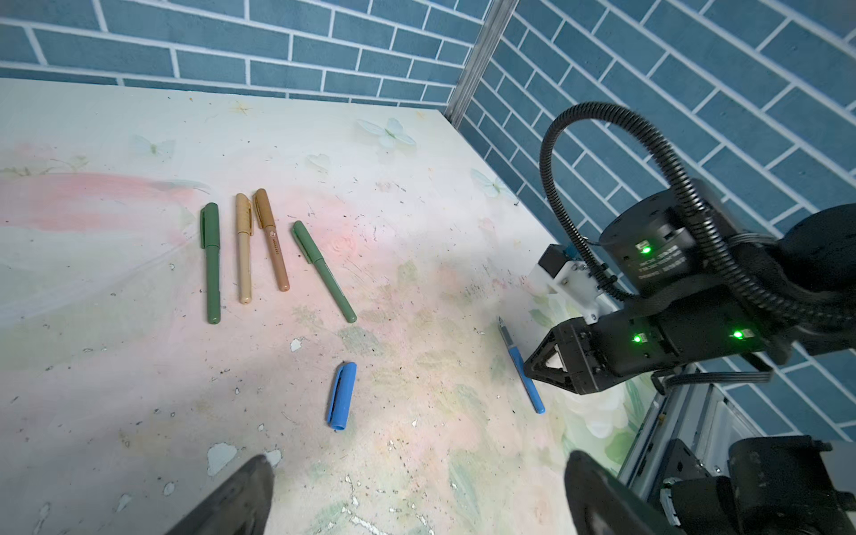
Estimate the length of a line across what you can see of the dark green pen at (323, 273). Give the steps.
True size: about 13.7 cm
Edges: (294, 223), (352, 322)
Size in pixels = sqrt((352 - 294)^2 + (322 - 223)^2) = 115 px
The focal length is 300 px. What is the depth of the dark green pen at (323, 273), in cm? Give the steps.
Distance = focal length * true size / size in pixels = 300 * 13.7 / 115 = 35.7 cm
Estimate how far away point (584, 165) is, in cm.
60.9
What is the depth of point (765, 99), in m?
0.422
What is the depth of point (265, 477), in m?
0.090
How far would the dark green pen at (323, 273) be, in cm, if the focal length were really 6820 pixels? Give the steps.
Distance = focal length * true size / size in pixels = 6820 * 13.7 / 115 = 812.5 cm
